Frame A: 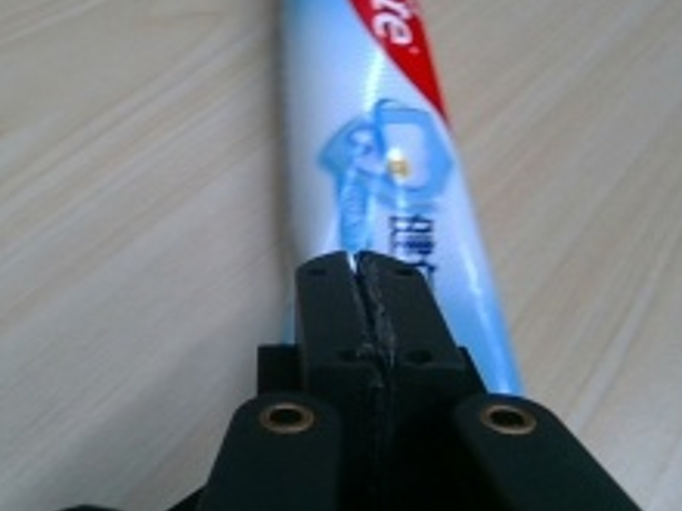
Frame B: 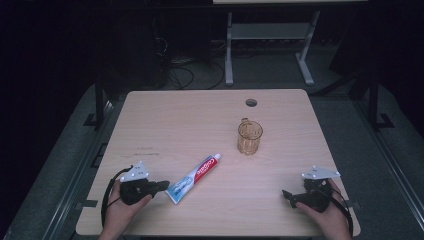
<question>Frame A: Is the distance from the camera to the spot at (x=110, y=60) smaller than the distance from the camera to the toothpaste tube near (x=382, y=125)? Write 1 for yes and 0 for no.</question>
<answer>0</answer>
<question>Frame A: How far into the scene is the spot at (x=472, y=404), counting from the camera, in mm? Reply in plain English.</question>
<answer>I'd say 75 mm.</answer>
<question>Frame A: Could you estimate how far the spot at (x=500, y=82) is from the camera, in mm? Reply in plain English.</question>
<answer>226 mm from the camera.</answer>
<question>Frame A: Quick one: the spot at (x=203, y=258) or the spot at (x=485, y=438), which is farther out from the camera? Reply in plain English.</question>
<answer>The spot at (x=203, y=258) is the farther one.</answer>
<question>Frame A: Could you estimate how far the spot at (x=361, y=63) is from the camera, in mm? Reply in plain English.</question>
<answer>About 172 mm from the camera.</answer>
